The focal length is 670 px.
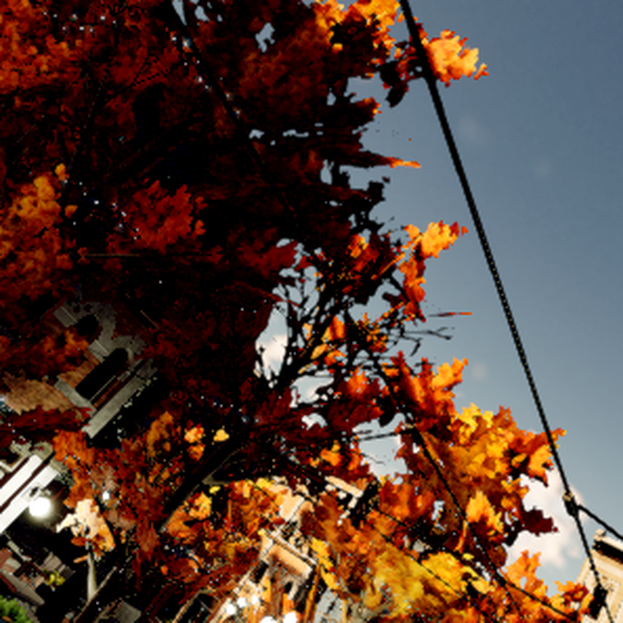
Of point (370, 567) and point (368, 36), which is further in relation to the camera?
point (370, 567)

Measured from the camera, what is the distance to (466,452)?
14096 millimetres

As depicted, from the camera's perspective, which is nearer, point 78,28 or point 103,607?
point 78,28

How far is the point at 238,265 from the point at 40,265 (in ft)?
6.35

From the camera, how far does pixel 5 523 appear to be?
13.2 m

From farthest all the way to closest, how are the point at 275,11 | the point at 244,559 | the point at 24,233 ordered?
the point at 244,559 > the point at 275,11 > the point at 24,233

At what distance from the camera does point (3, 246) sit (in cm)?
692

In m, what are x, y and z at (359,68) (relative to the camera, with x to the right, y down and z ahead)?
(0.60, -2.95, 7.87)

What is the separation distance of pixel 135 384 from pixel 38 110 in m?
8.03

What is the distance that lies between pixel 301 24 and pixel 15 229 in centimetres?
364

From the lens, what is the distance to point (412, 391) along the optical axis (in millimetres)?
12126

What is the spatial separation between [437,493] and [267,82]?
9.80 meters

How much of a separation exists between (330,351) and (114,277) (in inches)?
238

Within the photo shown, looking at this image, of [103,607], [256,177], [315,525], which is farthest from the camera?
[315,525]

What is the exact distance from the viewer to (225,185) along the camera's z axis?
879cm

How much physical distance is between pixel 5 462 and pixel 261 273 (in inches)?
304

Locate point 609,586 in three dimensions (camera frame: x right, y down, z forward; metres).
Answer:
(13.39, 12.19, 29.45)

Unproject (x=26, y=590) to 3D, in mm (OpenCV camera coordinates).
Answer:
(-6447, 6410, 18043)

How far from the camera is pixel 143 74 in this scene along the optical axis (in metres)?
7.53

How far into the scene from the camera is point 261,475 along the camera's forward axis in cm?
1240

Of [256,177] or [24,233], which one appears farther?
[256,177]

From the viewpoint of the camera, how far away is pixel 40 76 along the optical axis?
6.49 metres

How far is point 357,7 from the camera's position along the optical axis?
7614 mm
